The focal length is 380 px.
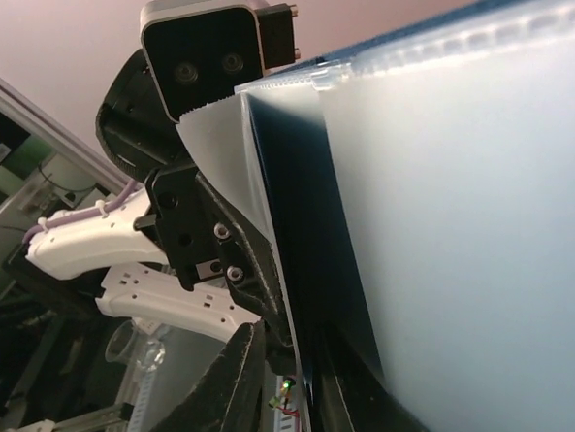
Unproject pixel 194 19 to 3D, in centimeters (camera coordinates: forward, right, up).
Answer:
(13.3, -3.3, 7.0)

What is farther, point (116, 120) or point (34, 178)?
point (34, 178)

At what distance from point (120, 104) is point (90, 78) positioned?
43.9 centimetres

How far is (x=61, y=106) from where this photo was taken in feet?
2.000

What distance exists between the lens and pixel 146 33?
133 mm

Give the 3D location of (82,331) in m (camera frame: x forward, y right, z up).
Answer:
(3.012, -1.622, -0.915)

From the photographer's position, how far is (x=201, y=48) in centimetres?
14.0

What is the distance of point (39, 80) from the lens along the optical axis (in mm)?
578

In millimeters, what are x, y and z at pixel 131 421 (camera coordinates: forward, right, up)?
(748, -306, -403)

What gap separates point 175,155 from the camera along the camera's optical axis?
8.98 inches

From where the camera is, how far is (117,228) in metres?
0.329

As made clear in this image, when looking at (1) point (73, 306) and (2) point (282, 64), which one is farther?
(1) point (73, 306)

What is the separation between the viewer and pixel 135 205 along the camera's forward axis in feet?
1.094

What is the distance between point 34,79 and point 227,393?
0.686m

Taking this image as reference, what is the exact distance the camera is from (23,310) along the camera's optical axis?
122.38 inches

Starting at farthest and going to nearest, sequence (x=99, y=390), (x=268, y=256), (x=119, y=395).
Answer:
(x=99, y=390), (x=119, y=395), (x=268, y=256)

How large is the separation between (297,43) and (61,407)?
2.874 metres

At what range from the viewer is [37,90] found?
592mm

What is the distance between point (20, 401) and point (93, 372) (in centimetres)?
44.3

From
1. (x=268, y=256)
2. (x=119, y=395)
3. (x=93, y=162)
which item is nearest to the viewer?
(x=268, y=256)

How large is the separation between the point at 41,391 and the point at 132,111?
10.853 feet

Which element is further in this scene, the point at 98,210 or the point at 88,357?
the point at 88,357

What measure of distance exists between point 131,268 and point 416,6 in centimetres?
50.2
